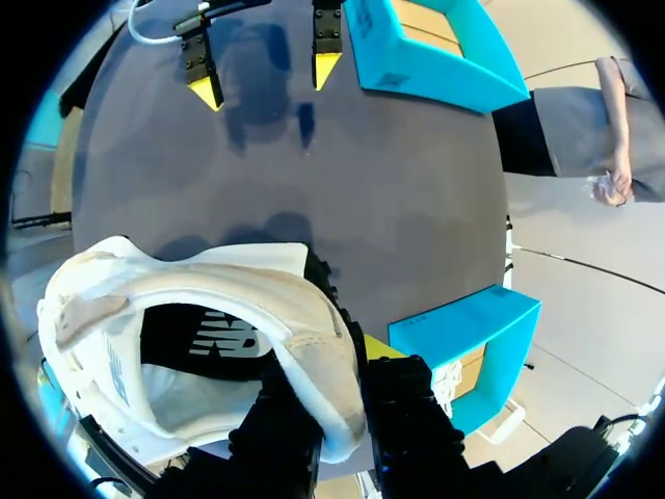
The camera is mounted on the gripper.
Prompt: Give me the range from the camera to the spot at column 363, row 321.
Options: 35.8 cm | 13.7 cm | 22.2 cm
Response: 35.8 cm

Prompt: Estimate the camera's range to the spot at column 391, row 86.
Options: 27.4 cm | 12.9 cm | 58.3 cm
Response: 27.4 cm

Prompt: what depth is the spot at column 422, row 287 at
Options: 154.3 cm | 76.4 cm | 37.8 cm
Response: 37.8 cm

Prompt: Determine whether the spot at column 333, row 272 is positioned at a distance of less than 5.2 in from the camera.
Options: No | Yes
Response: No

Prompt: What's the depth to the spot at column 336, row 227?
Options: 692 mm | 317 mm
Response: 317 mm

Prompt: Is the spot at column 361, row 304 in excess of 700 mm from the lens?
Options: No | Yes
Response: No

